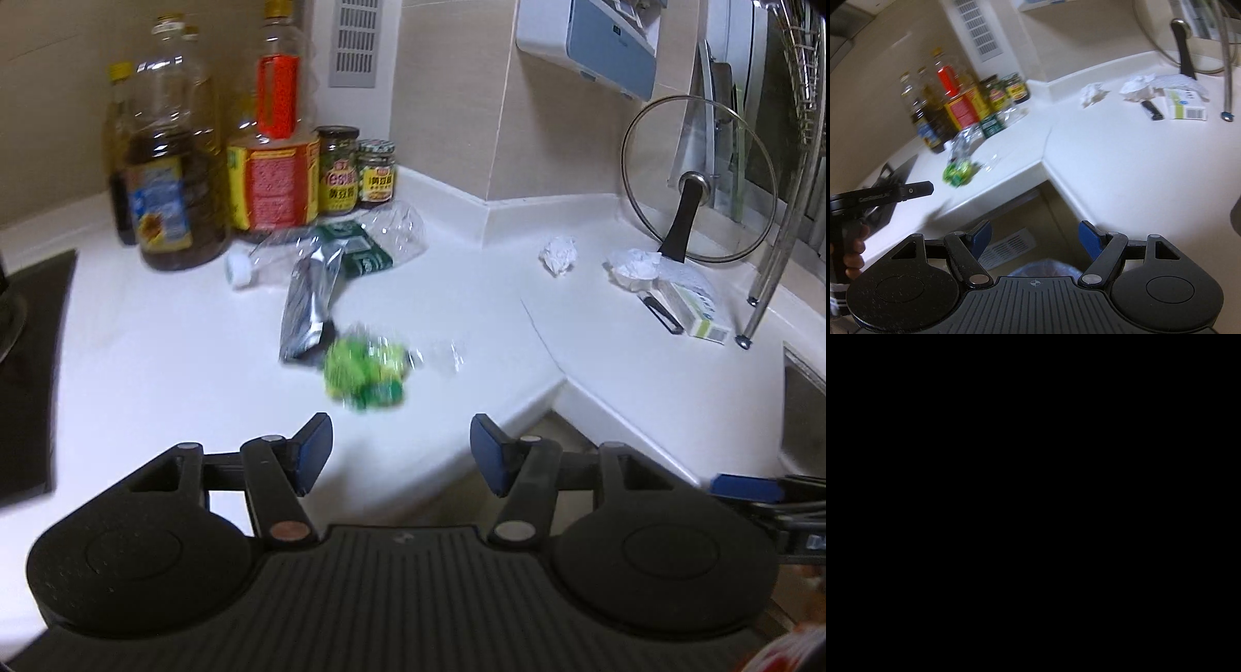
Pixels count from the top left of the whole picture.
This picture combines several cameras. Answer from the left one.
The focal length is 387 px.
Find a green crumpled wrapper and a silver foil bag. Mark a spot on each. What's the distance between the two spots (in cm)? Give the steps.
Green crumpled wrapper: at (364, 375), depth ≈ 23.3 cm
Silver foil bag: at (310, 305), depth ≈ 27.8 cm
Gap across the image ≈ 6.4 cm
Depth gap = 27.8 - 23.3 = 4.5 cm
Straight-line distance = √(gap across the image² + depth gap²) = √(6.4² + 4.5²) = 7.8 cm
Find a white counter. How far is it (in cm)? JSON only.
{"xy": [155, 372], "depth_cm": 25.4}
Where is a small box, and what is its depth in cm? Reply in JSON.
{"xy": [703, 310], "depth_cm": 38.1}
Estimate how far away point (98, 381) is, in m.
0.234
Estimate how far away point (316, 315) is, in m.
0.272
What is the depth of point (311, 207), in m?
0.440
